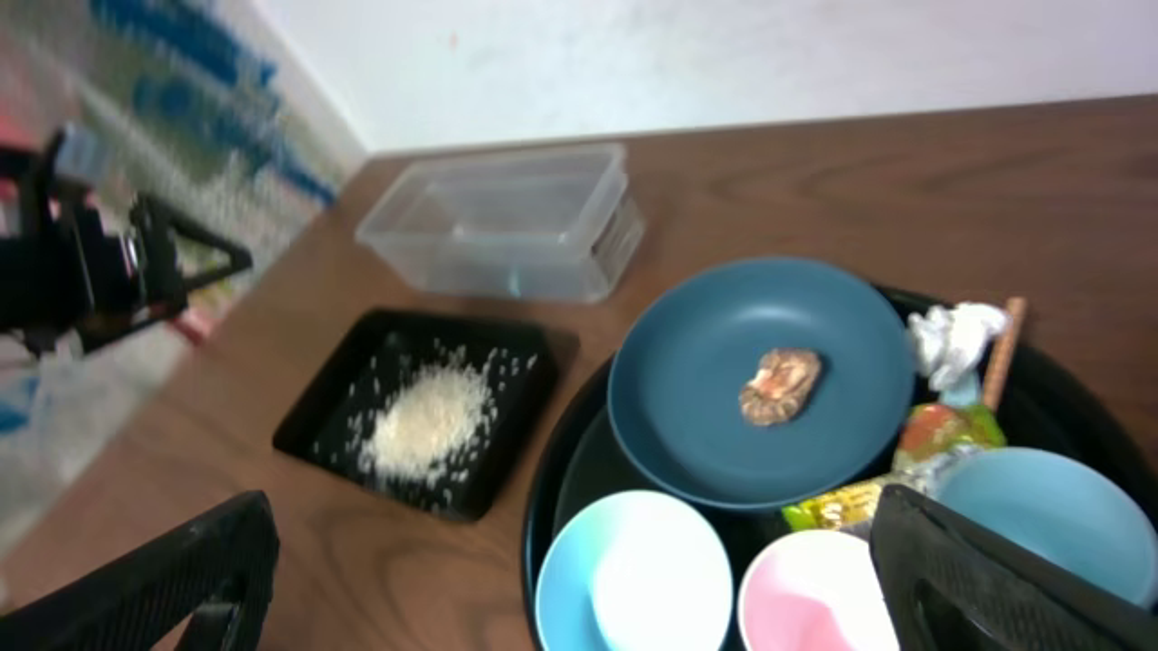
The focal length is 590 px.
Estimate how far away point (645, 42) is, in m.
0.65
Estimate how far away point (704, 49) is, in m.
0.62
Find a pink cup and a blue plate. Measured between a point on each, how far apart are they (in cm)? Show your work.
Pink cup: at (809, 608), depth ≈ 29.8 cm
Blue plate: at (757, 306), depth ≈ 46.7 cm
Offset in the image plane ≈ 16.1 cm
Depth offset = 46.7 − 29.8 = 16.9 cm
Straight-line distance = √(offset in the image plane² + depth offset²) = √(16.1² + 16.9²) = 23.3 cm
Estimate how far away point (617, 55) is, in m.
0.68
